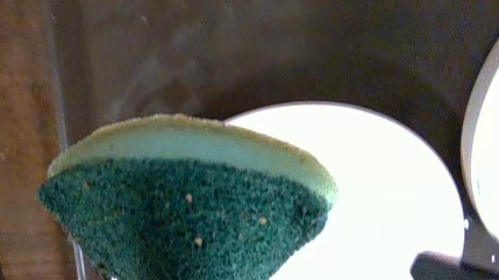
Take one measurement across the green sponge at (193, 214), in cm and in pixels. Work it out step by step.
Actual size ≈ 4.6 cm
Edge pixels: (112, 277), (287, 143)
Size in the image = √((287 − 112)² + (277 − 143)²) = 220 px
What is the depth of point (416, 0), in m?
0.17
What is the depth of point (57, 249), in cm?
21.3
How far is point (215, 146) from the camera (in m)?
0.07
